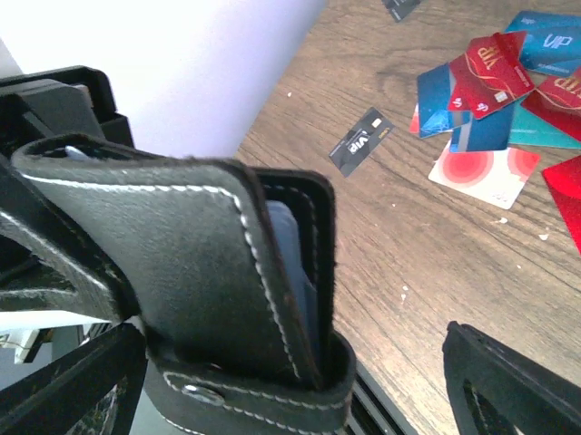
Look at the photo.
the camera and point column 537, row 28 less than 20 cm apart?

No

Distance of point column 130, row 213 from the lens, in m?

~0.062 m

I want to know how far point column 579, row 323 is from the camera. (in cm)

~25.9 cm

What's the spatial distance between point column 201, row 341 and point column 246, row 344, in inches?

~0.5 in

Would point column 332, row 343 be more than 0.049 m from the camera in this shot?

Yes

